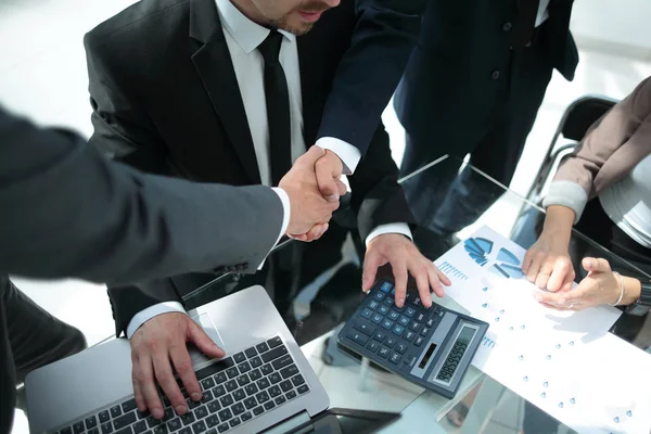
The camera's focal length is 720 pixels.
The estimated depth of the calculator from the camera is 43.3 in.
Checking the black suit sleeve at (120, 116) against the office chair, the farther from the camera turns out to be the office chair.
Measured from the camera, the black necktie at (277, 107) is 49.4 in away.
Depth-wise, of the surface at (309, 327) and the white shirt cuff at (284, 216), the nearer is the white shirt cuff at (284, 216).
